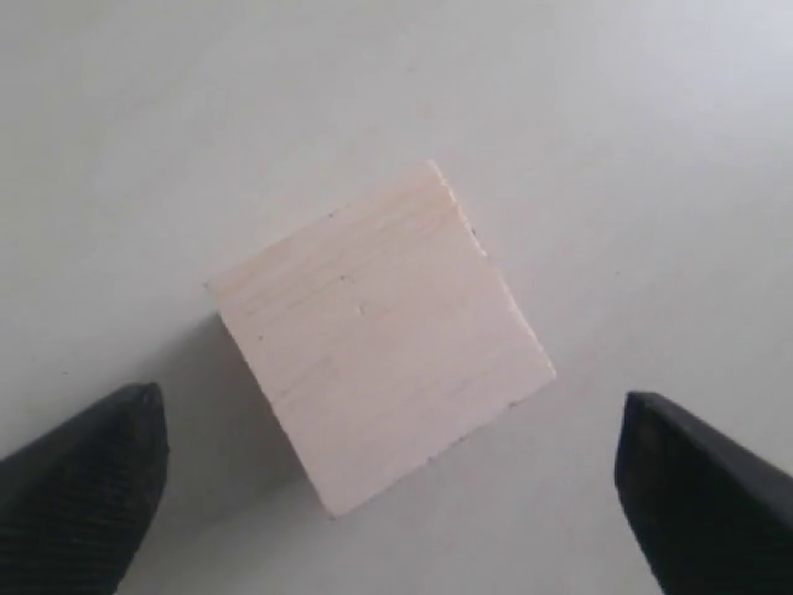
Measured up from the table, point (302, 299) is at 8.3 cm.
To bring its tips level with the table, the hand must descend 14.3 cm.
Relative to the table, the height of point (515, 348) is 8.3 cm.
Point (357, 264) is 8.4 cm above the table.
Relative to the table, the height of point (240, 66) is 0.0 cm.
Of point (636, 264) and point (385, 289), point (636, 264) is lower.
